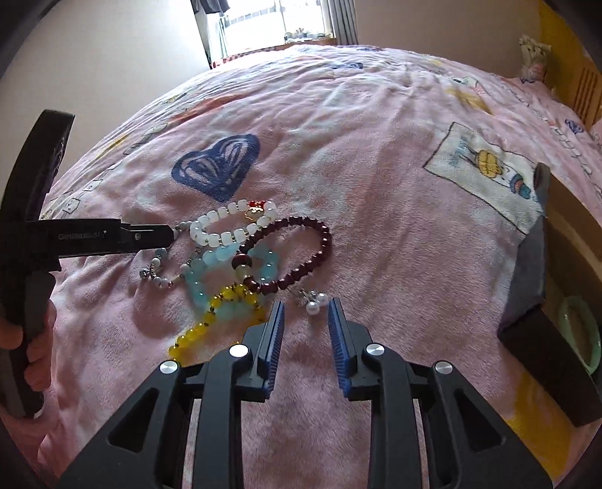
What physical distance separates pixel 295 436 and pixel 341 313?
0.233 ft

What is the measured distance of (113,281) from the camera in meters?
0.165

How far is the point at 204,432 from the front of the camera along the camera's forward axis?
40mm

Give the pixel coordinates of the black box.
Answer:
(542, 346)

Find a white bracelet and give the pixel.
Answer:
(226, 226)

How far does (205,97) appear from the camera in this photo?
1.497ft

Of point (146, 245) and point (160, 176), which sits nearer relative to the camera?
point (146, 245)

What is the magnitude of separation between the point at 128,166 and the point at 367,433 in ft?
1.505

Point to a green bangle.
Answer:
[581,335]

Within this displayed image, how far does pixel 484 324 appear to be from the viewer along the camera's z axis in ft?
0.330

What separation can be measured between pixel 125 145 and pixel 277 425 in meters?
0.618

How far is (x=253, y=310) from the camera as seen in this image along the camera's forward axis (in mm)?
139

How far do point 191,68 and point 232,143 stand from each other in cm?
203.1

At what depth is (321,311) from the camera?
0.135m

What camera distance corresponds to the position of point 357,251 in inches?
6.00

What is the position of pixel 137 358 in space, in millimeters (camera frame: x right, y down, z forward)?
(-117, 78, 119)

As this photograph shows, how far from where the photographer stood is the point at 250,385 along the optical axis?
0.206ft

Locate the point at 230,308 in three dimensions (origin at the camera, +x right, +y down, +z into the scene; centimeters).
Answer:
(-4.7, 3.9, 14.1)

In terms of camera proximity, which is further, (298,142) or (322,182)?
(298,142)

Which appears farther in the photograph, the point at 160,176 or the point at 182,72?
the point at 182,72
